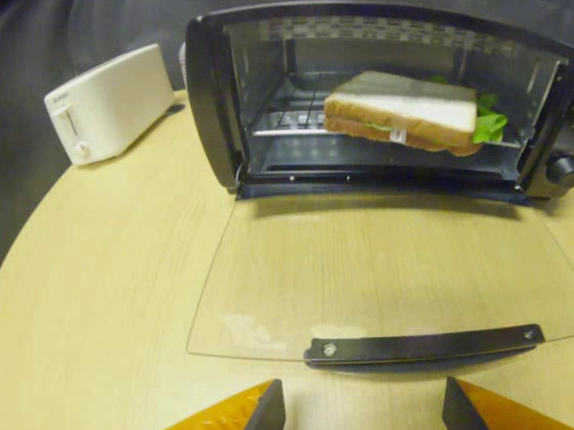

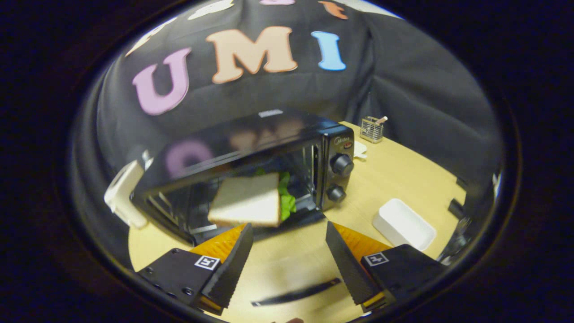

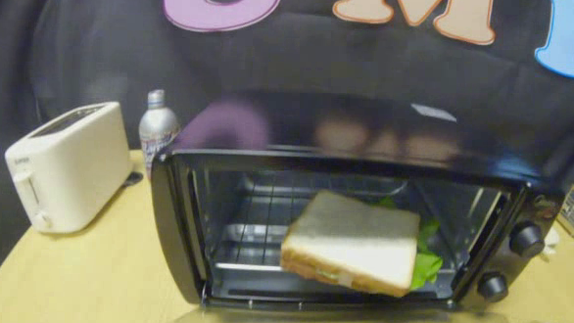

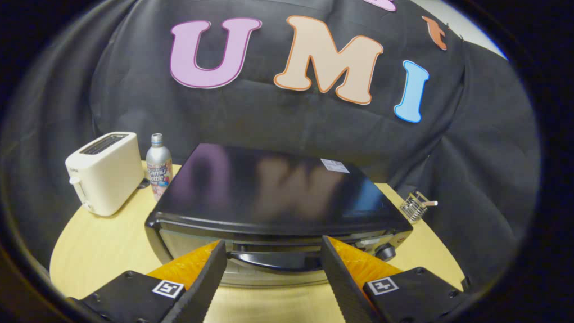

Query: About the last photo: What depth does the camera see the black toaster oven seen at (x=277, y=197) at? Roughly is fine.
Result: 21 cm.
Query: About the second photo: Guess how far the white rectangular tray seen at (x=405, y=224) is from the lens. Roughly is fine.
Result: 18 cm.
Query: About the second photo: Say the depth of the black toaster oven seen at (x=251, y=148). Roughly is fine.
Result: 17 cm.
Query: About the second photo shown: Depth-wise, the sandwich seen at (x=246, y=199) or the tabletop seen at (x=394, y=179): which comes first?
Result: The sandwich.
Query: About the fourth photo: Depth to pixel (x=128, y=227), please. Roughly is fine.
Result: 26 cm.
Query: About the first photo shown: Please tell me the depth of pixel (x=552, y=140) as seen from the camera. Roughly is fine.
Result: 19 cm.
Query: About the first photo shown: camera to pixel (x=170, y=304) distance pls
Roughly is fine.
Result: 22 cm.
